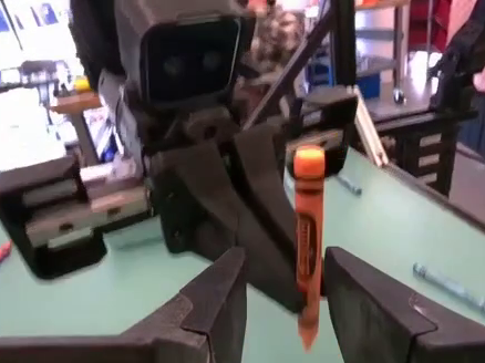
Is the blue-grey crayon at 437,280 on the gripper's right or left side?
For the blue-grey crayon at 437,280, it's right.

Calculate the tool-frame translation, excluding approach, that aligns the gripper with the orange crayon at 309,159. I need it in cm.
0.6 centimetres to the right and 3.2 centimetres up, then it's aligned.

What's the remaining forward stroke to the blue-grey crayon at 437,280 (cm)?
18.8 centimetres more.

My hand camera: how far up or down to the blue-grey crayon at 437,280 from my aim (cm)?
Go 12.4 centimetres down.

